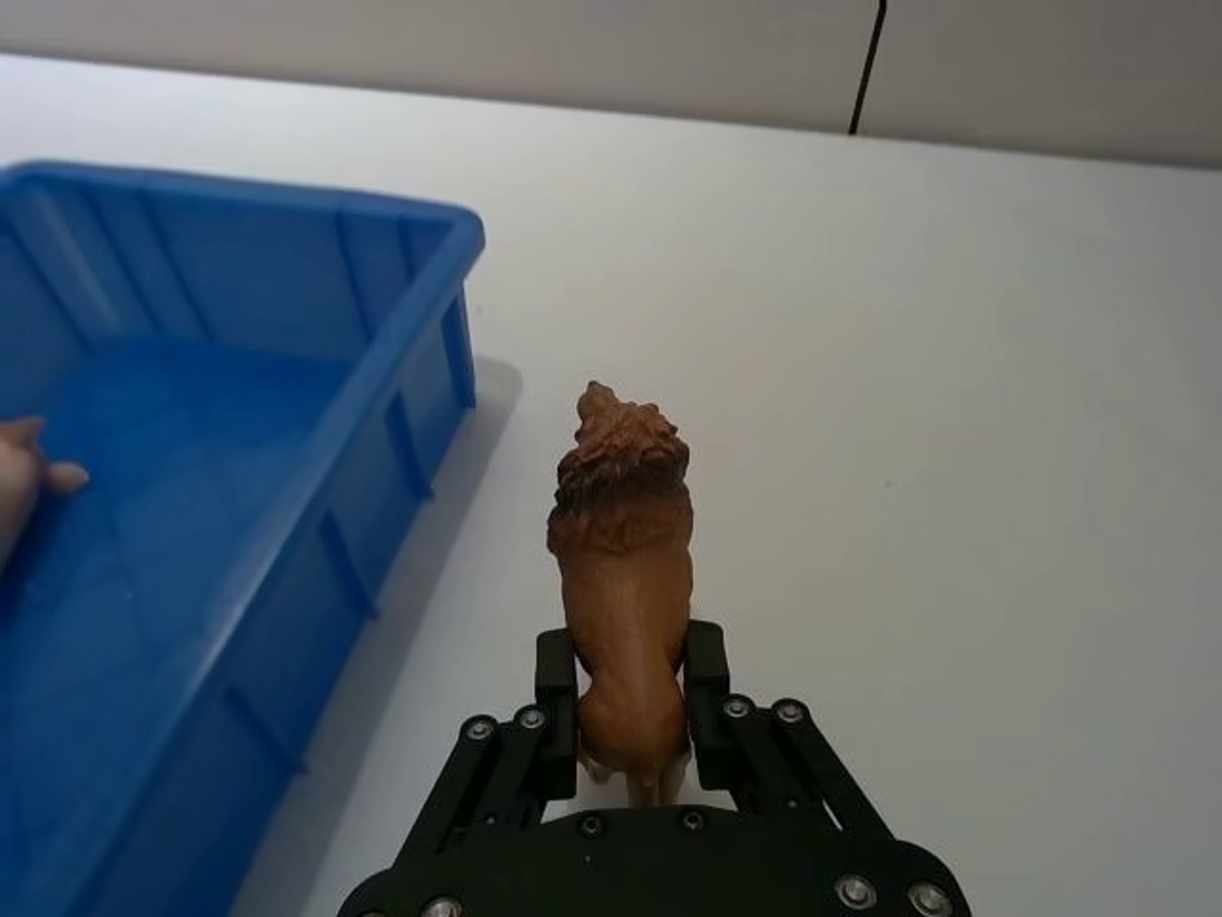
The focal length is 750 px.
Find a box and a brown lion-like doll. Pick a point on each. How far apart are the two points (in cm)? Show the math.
Box: at (411, 344), depth ≈ 20.8 cm
Brown lion-like doll: at (621, 554), depth ≈ 15.9 cm
Gap in the image plane ≈ 7.7 cm
Depth gap = 20.8 - 15.9 = 4.9 cm
Distance = sqrt(gap in the image plane^2 + depth gap^2) = sqrt(7.7^2 + 4.9^2) = 9.1 cm
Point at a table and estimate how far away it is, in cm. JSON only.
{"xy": [917, 383], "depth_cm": 30.3}
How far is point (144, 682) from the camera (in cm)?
21.0
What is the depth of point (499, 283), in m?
0.347
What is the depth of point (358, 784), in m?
0.197
